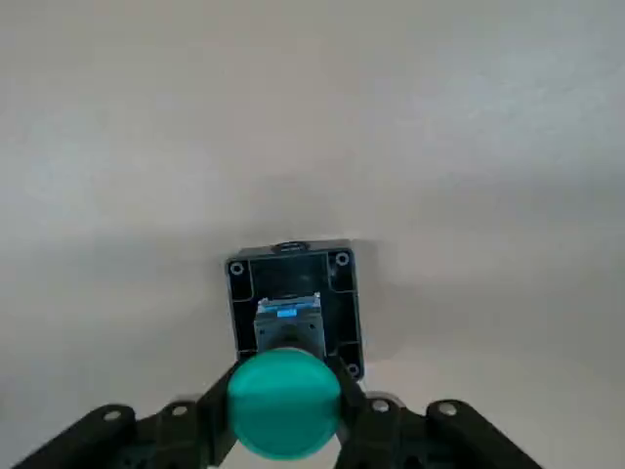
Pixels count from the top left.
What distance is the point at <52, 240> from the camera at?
Looks like 0.247 meters.
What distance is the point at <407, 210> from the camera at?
Looks like 0.232 meters.
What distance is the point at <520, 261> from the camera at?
Looks like 0.232 meters.
